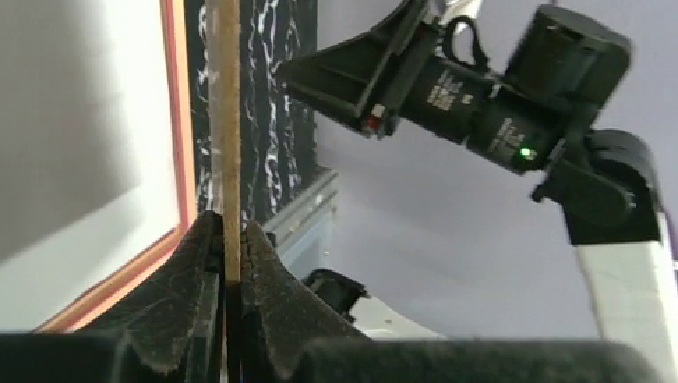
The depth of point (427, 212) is 0.883 m.
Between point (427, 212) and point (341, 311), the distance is 0.304 m.
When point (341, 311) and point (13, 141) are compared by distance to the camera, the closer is point (13, 141).
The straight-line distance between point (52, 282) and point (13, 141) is 0.117 m.
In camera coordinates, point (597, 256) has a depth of 0.474 m.
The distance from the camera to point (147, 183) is 0.501 m.
